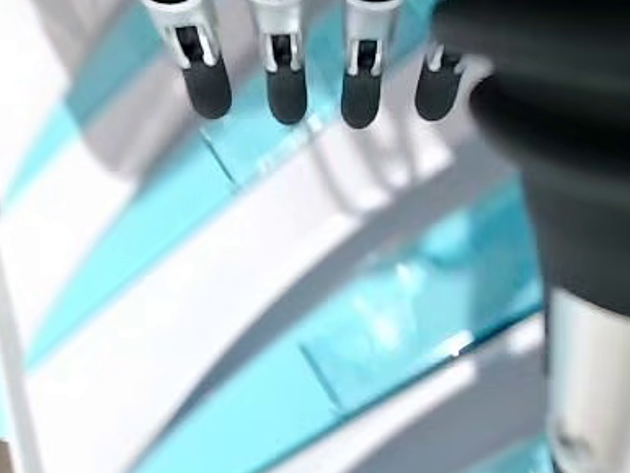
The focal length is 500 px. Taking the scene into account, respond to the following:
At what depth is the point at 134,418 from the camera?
0.765 ft

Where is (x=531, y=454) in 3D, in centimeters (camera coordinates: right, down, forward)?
(6.6, 6.6, 14.9)

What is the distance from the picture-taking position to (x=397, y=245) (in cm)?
18.9

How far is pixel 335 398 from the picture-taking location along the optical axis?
185 millimetres

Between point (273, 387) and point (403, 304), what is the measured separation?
64 millimetres

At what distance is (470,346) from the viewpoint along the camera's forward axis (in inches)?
6.60

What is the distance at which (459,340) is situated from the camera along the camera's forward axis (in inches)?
6.66

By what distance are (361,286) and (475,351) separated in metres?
0.049

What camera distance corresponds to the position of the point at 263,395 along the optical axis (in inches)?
7.89

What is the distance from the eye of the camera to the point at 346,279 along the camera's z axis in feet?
0.642

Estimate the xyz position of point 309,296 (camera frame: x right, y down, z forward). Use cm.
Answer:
(-0.2, 2.3, 20.2)

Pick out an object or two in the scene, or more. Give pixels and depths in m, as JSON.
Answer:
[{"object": "blue drawer fronts", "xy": [345, 348], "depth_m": 0.188}]

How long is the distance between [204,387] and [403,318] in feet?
0.312

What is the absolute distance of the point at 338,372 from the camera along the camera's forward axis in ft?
0.614

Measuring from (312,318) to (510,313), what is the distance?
7.4cm
